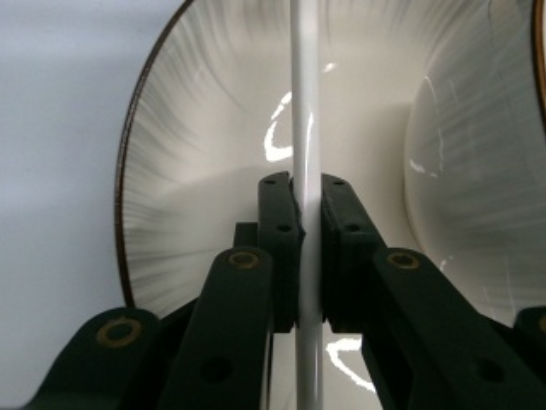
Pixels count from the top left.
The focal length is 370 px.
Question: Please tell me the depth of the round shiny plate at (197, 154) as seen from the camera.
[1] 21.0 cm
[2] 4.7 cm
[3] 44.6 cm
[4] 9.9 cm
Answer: 4

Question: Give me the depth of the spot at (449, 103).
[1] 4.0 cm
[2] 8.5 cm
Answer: 2

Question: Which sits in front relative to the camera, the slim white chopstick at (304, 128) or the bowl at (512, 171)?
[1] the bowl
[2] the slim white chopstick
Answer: 1

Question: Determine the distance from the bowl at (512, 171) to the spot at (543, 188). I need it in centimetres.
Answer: 0.6 cm

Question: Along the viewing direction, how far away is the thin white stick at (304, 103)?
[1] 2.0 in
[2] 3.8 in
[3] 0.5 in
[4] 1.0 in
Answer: 2

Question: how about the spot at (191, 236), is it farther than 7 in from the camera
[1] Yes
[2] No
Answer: 2

